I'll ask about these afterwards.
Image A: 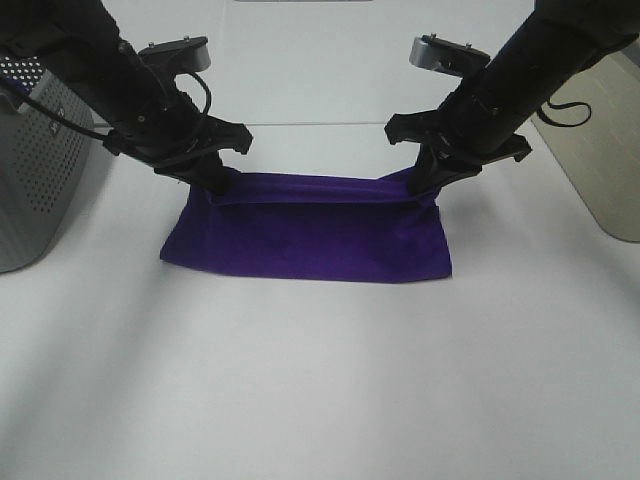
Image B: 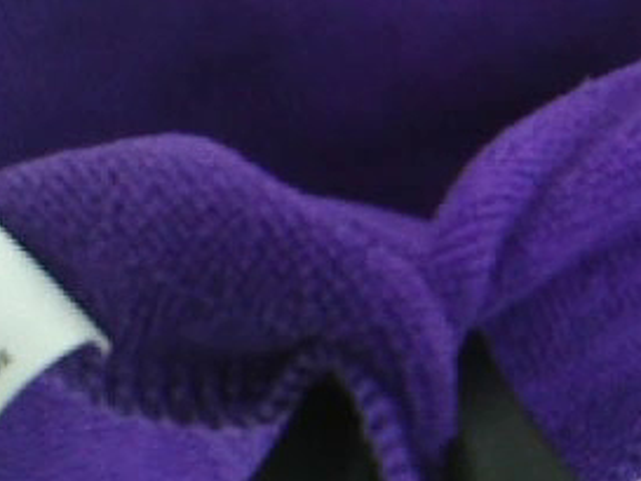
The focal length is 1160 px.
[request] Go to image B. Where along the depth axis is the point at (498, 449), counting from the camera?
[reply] 3.7 inches
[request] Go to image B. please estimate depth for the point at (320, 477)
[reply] 3.6 inches
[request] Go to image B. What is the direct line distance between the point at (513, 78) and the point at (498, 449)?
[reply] 5.0 inches
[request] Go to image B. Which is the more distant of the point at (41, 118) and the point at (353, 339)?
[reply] the point at (41, 118)
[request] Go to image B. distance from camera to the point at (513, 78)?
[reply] 8.3 inches
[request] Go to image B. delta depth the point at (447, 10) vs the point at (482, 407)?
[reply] 4.3 inches
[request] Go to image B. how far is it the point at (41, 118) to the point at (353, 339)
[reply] 4.4 inches
